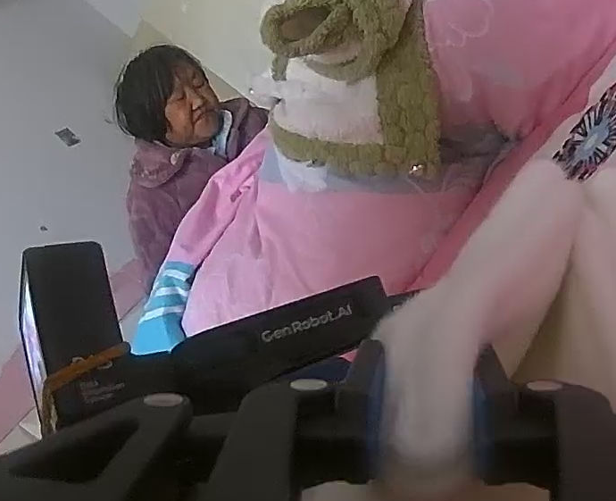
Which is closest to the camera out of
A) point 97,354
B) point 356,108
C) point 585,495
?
point 585,495

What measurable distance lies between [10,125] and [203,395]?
2.27 metres

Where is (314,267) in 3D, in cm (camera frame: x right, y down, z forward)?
(0.8, 1.9, 78.0)

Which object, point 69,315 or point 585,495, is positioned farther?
point 69,315

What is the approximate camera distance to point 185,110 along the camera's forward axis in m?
1.41

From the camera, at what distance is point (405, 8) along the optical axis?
0.60 meters

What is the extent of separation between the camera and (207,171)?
1.41 meters

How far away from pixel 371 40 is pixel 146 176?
2.965 ft

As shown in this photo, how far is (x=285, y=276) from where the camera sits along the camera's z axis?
0.80 metres

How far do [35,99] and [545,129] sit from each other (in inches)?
87.20

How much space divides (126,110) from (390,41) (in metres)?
0.95

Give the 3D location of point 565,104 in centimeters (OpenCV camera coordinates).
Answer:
(25.5, -14.6, 62.0)

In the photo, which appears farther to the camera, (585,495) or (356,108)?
(356,108)

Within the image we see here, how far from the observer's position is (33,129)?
7.466 feet

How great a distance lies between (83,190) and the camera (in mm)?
2235

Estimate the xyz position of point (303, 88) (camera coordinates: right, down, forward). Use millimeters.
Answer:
(-7, -183, 745)

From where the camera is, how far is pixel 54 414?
0.782 feet

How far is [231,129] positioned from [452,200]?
824mm

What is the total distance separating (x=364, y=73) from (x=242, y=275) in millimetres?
317

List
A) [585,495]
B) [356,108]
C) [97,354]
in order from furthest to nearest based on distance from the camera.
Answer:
[356,108] > [97,354] > [585,495]

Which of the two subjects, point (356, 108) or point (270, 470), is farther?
point (356, 108)

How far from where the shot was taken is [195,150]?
1.42 metres

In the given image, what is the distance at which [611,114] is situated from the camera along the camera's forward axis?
471mm
